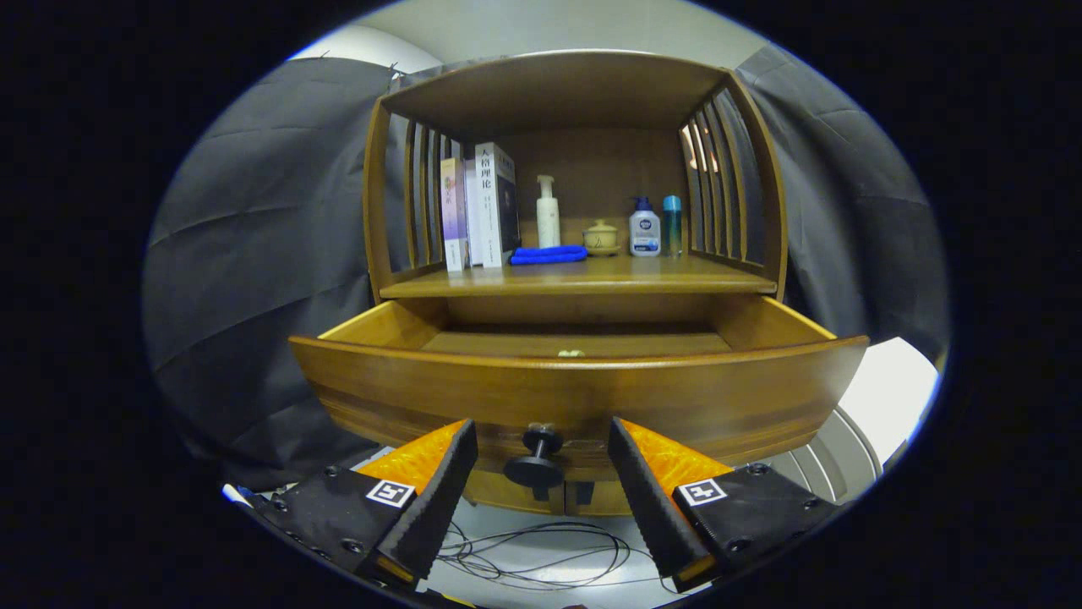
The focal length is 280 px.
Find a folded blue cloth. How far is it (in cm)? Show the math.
Position in the image: (548, 254)
Edges: (510, 257), (588, 252)
Size in the image = √((588 - 510)² + (257 - 252)²) = 78 px
Actual size ≈ 13.4 cm
Distance from the camera = focal length × actual size / size in the image = 280 × 13.4 / 78 = 48.1 cm
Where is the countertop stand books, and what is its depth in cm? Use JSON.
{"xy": [489, 206], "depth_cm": 43.3}
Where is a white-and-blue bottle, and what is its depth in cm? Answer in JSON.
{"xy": [644, 227], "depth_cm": 48.7}
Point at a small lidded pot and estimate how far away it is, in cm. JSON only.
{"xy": [601, 238], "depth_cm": 50.6}
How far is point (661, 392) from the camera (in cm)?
14.1
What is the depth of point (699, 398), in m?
0.140
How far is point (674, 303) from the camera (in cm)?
44.5
